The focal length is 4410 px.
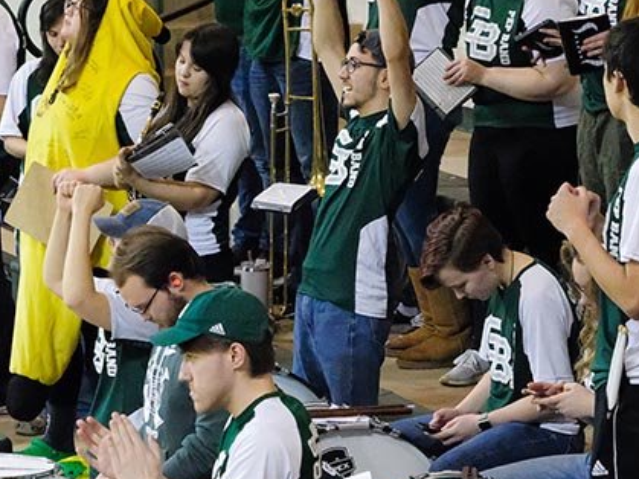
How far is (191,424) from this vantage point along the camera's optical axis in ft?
46.0

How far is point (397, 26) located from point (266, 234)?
17.5 ft

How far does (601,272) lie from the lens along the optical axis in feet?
36.7

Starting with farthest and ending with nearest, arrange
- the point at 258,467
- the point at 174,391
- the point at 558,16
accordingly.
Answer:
the point at 558,16 → the point at 174,391 → the point at 258,467

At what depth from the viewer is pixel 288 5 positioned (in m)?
20.3

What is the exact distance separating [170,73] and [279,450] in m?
15.5

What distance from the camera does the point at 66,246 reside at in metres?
15.6

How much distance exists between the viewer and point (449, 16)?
18.8 meters

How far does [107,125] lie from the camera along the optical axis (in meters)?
17.4

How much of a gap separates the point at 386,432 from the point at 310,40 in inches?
224

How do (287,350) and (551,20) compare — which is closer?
(551,20)

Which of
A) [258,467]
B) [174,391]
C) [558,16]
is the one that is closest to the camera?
[258,467]

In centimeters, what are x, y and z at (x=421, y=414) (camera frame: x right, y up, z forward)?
(37, -63, 1594)

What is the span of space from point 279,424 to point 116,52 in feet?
21.8

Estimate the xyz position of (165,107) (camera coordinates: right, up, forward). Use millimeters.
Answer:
(-610, 522, 17449)

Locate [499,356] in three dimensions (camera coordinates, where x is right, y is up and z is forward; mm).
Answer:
(612, -397, 14997)

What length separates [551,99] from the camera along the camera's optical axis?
55.3 feet

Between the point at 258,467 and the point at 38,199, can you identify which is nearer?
the point at 258,467

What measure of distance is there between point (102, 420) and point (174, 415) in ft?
5.49

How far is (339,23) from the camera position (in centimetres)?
1815

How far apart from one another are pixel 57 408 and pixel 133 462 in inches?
277

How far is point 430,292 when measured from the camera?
19159mm

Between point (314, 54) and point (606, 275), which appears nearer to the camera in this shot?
point (606, 275)
